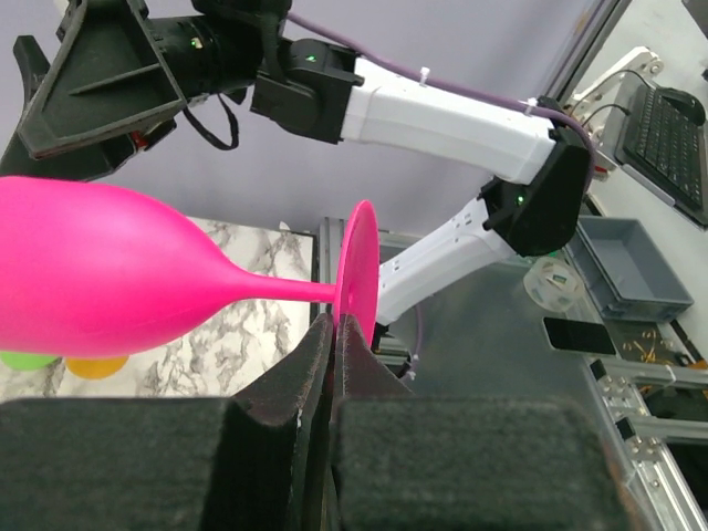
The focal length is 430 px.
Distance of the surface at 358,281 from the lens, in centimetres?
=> 18.0 centimetres
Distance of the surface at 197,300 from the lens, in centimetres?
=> 17.3 centimetres
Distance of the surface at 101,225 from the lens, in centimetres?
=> 16.8 centimetres
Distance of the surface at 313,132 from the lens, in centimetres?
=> 35.5 centimetres
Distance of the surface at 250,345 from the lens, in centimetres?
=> 64.3 centimetres
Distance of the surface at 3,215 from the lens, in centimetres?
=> 16.5 centimetres
